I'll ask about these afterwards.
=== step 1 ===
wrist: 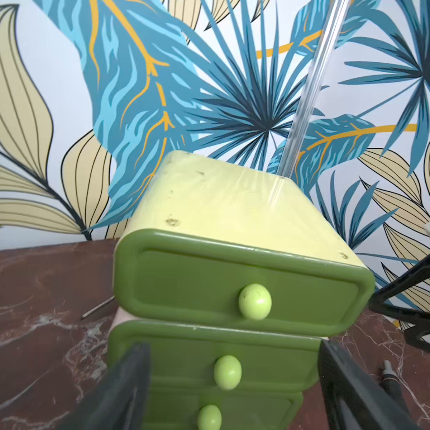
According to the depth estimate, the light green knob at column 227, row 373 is 7.6 inches from the camera.
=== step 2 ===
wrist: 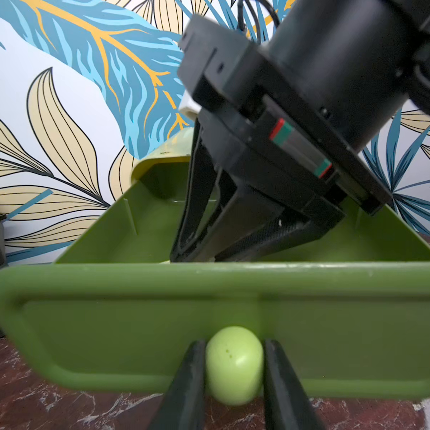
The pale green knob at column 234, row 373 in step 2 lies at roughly 3.1 inches from the camera.
